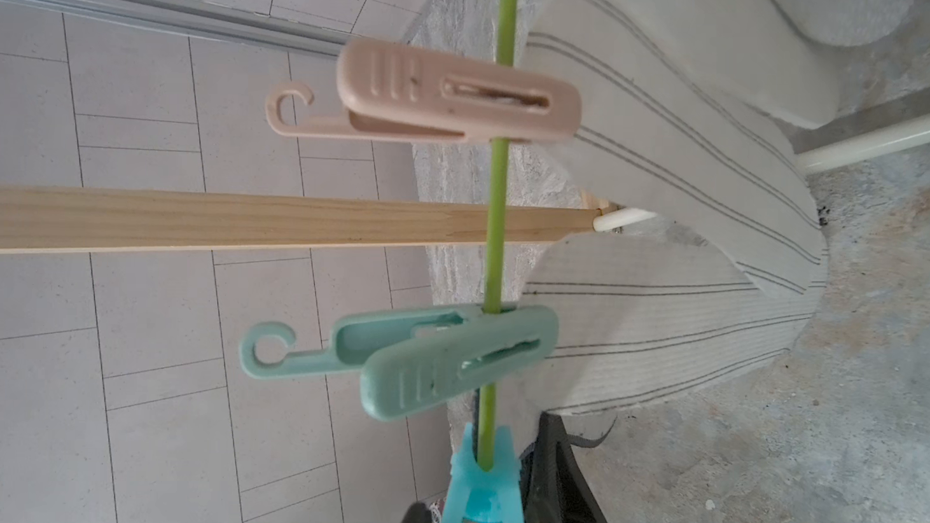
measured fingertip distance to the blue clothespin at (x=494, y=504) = 0.006 m
